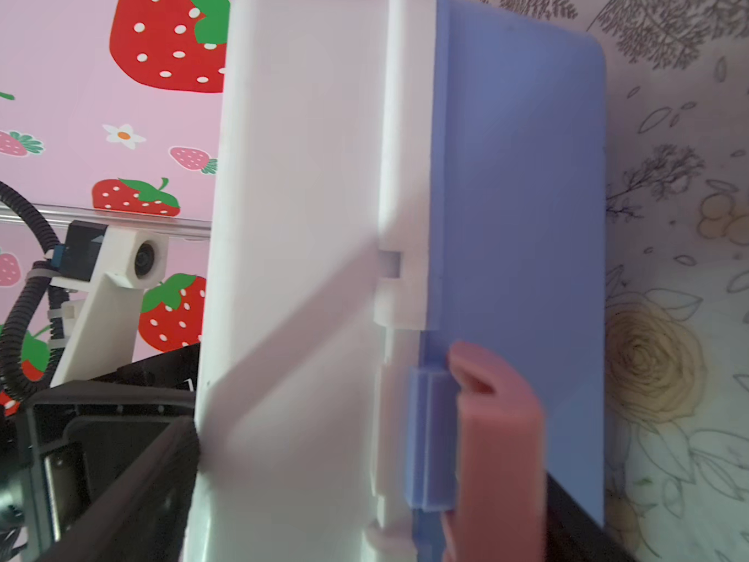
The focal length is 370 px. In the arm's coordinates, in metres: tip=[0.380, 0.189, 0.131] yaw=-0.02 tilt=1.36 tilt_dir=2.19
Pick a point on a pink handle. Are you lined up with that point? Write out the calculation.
Pink handle: at (494, 525)
Where the gripper would land if lowered vertically: (332, 440)
Gap right in the image ≈ 0.041 m
Gap up in the image ≈ -0.010 m
Image right, in the arm's axes = (cos(yaw), sin(yaw)) = (cos(-0.02), sin(-0.02)) = (1.000, -0.020)
Image up, in the arm's axes = (-sin(yaw), cos(yaw)) = (0.020, 1.000)
Move = gap right × image right + gap up × image up = 0.041 × (1.000, -0.020) + (-0.010) × (0.020, 1.000) = (0.041, -0.011) m
New position = tip + move = (0.380, 0.189) + (0.041, -0.011) = (0.421, 0.178) m
Distance to move = √(0.041² + (-0.011)²) = 0.042 m
Lined up (within 0.02 m)? 0.042 ≥ 0.02, so no
